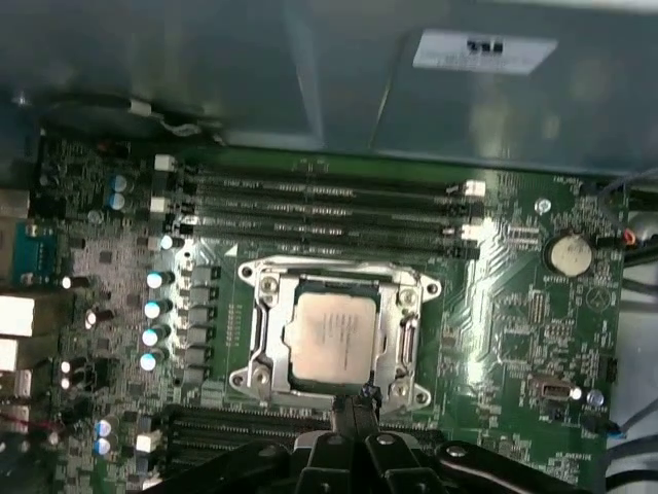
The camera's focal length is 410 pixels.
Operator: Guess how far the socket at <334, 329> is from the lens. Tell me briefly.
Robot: From where the picture was taken, the socket at <334, 329> is about 0.202 m away.
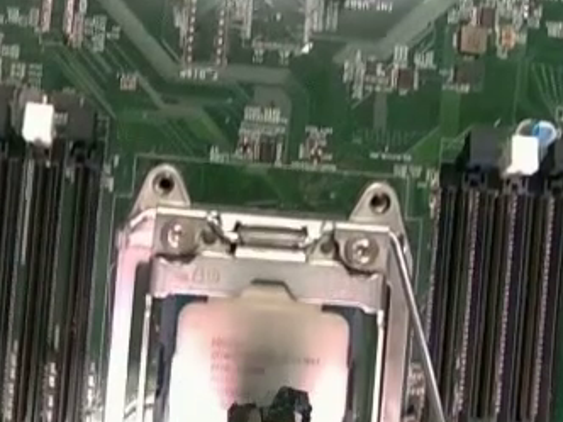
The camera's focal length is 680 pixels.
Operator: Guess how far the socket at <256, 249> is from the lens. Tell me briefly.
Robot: From where the picture was taken, the socket at <256, 249> is about 0.171 m away.
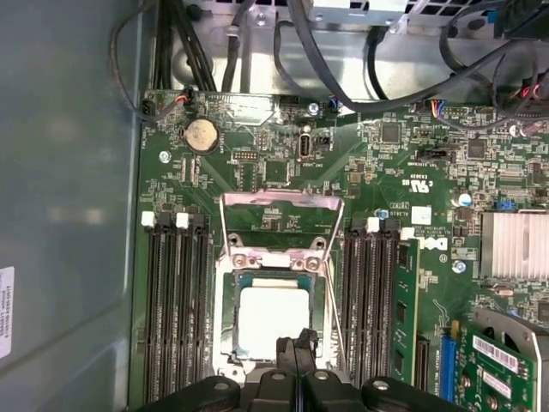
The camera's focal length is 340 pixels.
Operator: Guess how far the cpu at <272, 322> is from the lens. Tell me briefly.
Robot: From where the picture was taken, the cpu at <272, 322> is about 0.212 m away.
